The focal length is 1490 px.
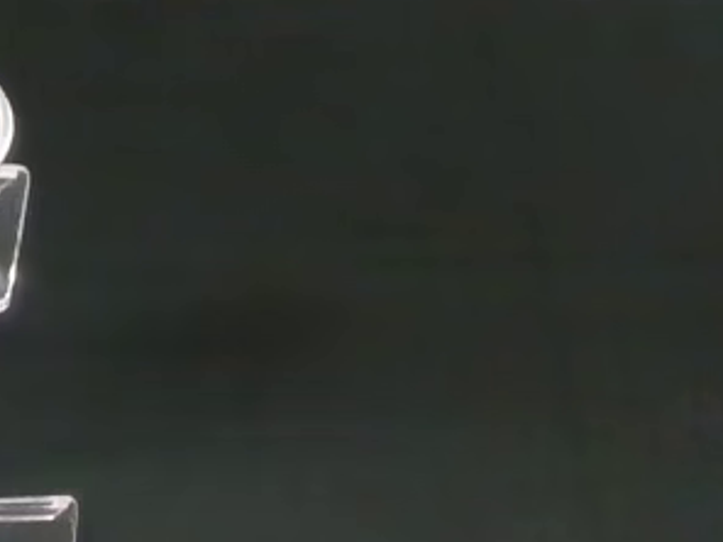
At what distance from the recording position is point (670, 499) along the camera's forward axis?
0.652 m

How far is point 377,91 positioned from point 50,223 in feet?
0.728

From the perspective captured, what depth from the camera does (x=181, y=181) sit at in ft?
2.698

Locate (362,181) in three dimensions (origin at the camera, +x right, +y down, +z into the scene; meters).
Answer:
(0.001, -0.050, 0.829)

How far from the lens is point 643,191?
2.727 feet

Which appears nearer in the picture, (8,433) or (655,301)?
(8,433)

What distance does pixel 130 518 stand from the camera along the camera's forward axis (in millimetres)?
631

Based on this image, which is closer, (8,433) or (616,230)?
(8,433)

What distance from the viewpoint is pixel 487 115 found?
2.899ft

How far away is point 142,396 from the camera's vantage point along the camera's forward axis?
689 millimetres

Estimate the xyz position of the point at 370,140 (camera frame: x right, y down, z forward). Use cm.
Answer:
(0.5, -7.5, 86.1)

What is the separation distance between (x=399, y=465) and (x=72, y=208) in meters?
0.251

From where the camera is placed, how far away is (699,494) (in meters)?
0.655

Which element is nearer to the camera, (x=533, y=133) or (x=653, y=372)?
(x=653, y=372)

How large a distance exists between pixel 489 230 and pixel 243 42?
0.767 feet

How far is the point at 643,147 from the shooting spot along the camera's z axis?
0.865 metres

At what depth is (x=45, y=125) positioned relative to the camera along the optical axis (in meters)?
0.859

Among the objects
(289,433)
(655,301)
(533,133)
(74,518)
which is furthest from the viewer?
(533,133)

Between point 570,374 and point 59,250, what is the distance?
269 mm

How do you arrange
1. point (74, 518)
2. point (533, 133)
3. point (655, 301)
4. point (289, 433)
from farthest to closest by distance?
point (533, 133), point (655, 301), point (289, 433), point (74, 518)

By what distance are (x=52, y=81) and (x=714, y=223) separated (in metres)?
0.393

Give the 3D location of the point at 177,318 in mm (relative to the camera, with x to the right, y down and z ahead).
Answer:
(-91, 24, 733)

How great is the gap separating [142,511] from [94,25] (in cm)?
41.1
